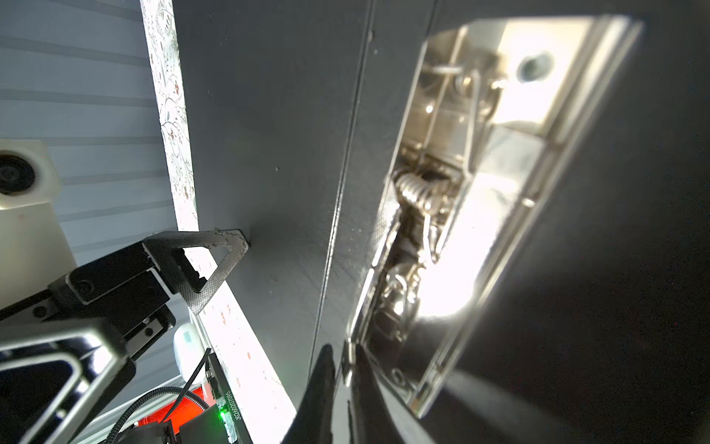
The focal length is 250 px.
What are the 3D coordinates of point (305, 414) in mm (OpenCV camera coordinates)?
(-9, 47, 63)

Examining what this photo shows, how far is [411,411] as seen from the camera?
0.09 meters

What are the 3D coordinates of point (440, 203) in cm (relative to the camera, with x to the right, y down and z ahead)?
(2.5, -0.3, 6.2)

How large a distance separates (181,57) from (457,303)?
278 millimetres

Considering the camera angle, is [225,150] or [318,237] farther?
[225,150]

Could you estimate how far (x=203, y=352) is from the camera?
1.501 ft

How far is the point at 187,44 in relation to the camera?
7.79 inches

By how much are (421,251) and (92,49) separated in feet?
1.73

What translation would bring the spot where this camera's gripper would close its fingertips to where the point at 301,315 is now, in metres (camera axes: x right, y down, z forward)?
(-0.021, 0.000, 0.040)

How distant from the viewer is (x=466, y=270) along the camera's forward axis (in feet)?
0.20

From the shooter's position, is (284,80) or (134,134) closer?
(284,80)

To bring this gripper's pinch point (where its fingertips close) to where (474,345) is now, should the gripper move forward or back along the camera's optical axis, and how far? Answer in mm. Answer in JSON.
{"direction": "back", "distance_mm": 31}

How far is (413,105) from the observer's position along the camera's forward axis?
64mm

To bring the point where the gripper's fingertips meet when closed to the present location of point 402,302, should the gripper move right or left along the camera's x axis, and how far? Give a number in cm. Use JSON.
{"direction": "right", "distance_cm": 2.0}

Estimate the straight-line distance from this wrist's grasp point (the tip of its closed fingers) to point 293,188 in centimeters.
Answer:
6.9

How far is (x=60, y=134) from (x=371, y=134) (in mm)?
515

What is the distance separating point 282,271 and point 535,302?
0.385 feet

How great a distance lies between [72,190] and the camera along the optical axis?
1.280ft

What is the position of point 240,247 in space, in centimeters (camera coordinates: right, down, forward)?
(-7.3, 2.1, 17.8)

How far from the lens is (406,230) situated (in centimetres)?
7.2

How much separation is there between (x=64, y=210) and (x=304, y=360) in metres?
0.49

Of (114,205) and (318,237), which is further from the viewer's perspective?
(114,205)

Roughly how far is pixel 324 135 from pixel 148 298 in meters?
0.18

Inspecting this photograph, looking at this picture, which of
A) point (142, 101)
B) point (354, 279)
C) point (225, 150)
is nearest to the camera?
point (354, 279)

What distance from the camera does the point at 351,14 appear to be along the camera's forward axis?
0.239 ft

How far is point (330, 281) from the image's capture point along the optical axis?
4.22 inches

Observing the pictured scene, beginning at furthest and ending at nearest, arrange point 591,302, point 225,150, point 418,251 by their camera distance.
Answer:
point 225,150 → point 418,251 → point 591,302
